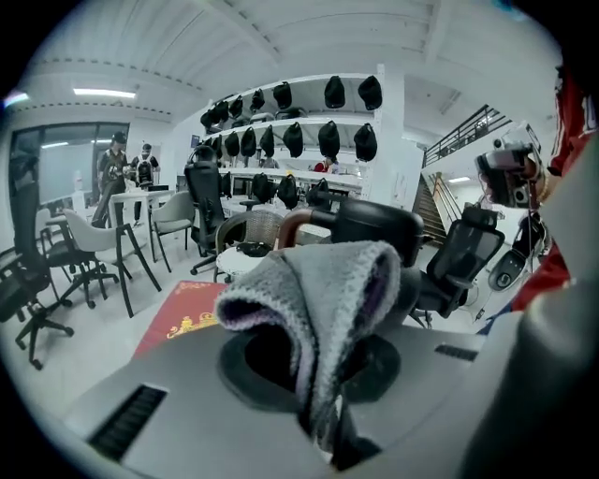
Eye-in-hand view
### In three-dimensional space, how far apart are pixel (257, 206) and pixel (184, 188) in cm? Answer in a sentence.
A straight line from pixel (257, 206) to pixel (184, 188) would be 416 cm long.

### Which one's nearer, pixel (191, 269) or pixel (212, 186)? Answer in a sentence.
Between pixel (191, 269) and pixel (212, 186), the one more in the foreground is pixel (212, 186).

### Where along the depth axis is pixel (383, 181), counting from the camera in cm? Answer in a sentence.
As far as I can tell, pixel (383, 181) is 119 cm from the camera.

### Of the two, pixel (184, 188) and pixel (345, 110), which is closest to the camera? Answer in a sentence.
Of the two, pixel (184, 188) and pixel (345, 110), the one nearest the camera is pixel (345, 110).

### Estimate the camera's range to pixel (257, 206). Use cm. Tell me briefly.
From the lens, pixel (257, 206) is about 132 cm away.

### In three-dimensional space, how far apart are pixel (225, 194) and pixel (212, 186) in cm? Tell me briefly.
From pixel (225, 194) to pixel (212, 186) it is 43 cm.

